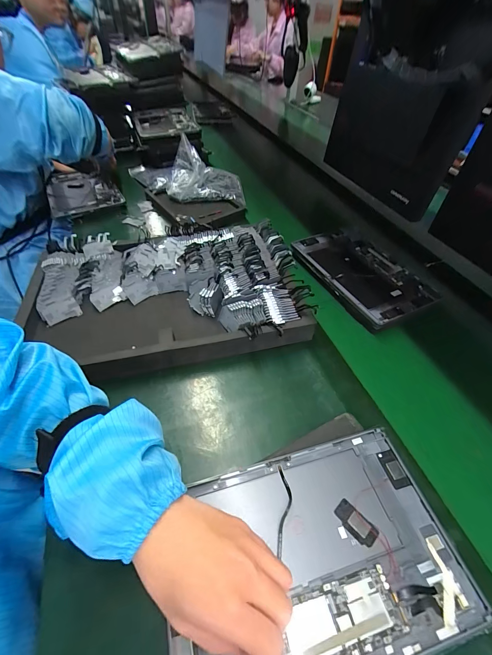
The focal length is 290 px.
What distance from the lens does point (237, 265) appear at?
499mm

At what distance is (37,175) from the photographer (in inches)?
27.45

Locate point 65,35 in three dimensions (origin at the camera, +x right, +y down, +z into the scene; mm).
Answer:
(-930, -1505, 1492)

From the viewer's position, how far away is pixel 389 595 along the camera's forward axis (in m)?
0.244

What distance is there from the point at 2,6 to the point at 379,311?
956mm

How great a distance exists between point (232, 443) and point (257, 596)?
0.517 ft

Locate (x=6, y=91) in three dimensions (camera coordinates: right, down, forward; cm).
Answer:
(-41.7, -41.1, 50.4)

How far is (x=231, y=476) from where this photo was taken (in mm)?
304

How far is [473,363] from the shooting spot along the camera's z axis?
1.973ft

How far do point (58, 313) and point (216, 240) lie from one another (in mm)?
291

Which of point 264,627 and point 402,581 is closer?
point 264,627

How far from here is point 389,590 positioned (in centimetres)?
24.6

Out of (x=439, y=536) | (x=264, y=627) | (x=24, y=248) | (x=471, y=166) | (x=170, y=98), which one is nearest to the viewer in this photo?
(x=264, y=627)

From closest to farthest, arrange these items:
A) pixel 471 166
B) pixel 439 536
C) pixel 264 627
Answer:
1. pixel 264 627
2. pixel 439 536
3. pixel 471 166

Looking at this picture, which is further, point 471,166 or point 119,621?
point 471,166

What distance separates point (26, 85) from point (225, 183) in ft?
1.377

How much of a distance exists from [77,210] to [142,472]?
2.258ft

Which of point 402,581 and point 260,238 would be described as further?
point 260,238

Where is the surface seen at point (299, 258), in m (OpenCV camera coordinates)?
(0.105, -0.135, 0.565)

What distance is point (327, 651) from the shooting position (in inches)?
8.78

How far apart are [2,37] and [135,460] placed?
985 millimetres

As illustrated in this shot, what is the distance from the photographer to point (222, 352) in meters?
0.417

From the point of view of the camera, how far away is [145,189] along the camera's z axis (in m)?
0.765
